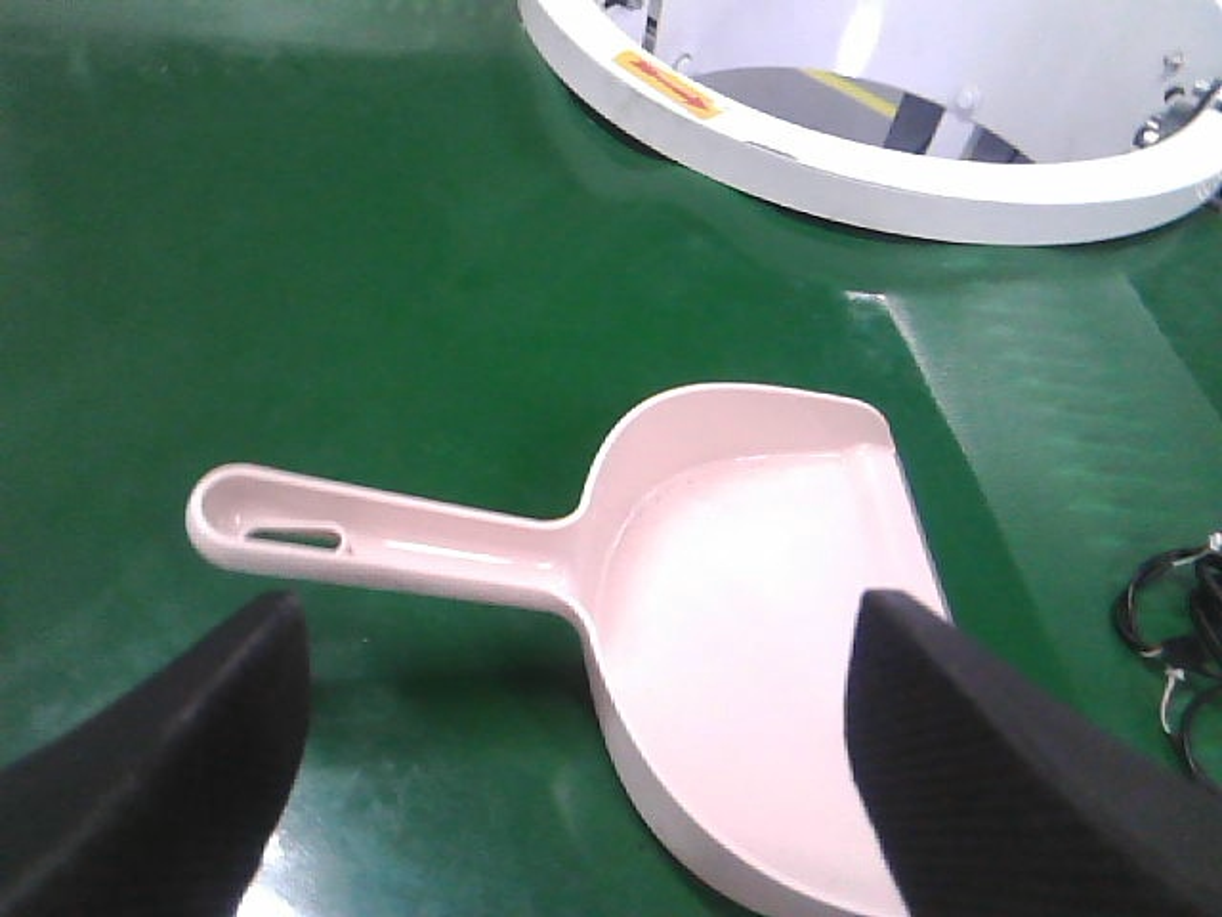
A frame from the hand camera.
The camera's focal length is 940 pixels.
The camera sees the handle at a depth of 0.30 meters.
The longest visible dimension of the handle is 0.12 meters.
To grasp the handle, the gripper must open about 0.03 meters.
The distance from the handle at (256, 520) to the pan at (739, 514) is 0.21 meters.
